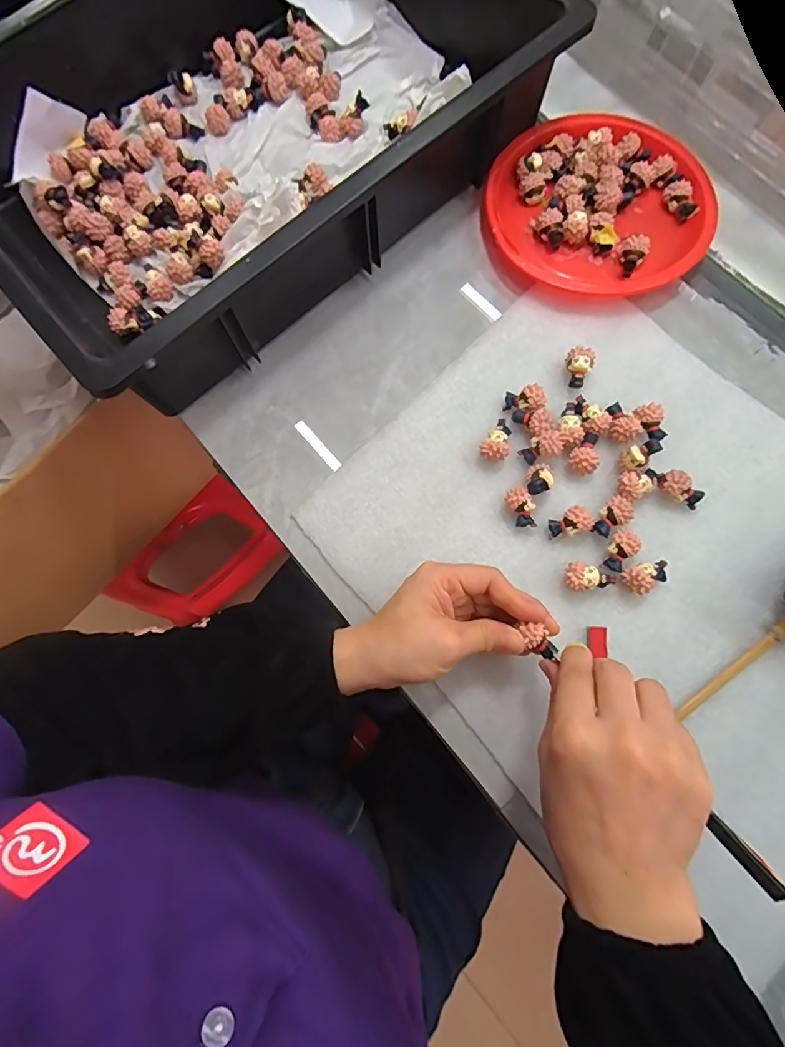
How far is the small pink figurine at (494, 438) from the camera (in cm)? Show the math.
Endpoints: (506, 421), (480, 456)
Real span ≈ 3.2 cm
Span in the image = √((506 - 480)² + (456 - 421)²) = 44 px
Focal length ≈ 490 px
Depth = focal length · real span / span in the image = 490 · 3.2 / 44 = 35.6 cm
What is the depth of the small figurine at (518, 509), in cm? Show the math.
Endpoints: (513, 488), (532, 527)
Real span ≈ 3.1 cm
Span in the image = √((532 - 513)² + (527 - 488)²) = 43 px
Depth = focal length · real span / span in the image = 490 · 3.1 / 43 = 35.3 cm
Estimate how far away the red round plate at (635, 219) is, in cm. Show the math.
Endpoints: (480, 207), (718, 207)
Real span ≈ 19.8 cm
Span in the image = 718 - 480 = 238 px
Depth = focal length · real span / span in the image = 490 · 19.8 / 238 = 40.8 cm
